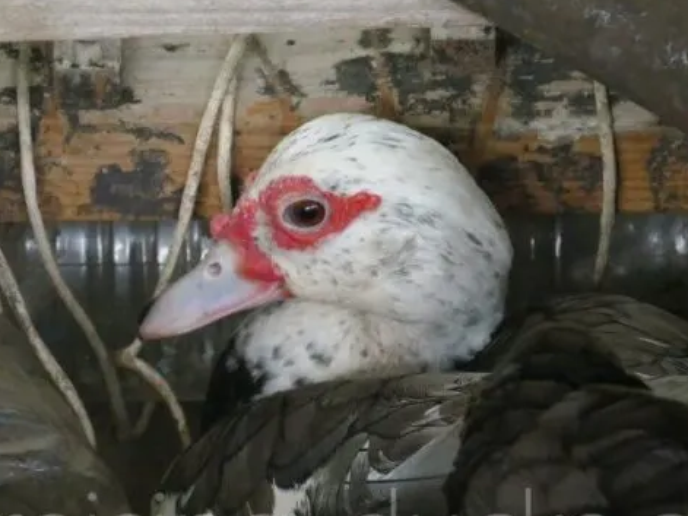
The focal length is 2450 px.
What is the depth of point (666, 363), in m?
0.875
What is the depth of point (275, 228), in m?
0.928
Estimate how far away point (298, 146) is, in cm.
91.6
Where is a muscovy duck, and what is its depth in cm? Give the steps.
Pixel: (355, 334)
Endpoints: (162, 481), (665, 310)
Apparent size = √((665 − 162)² + (481 − 310)²) = 531 px
Real size ≈ 20.0 cm
Distance = focal length × real size / apparent size = 2450 × 20.0 / 531 = 92.3 cm
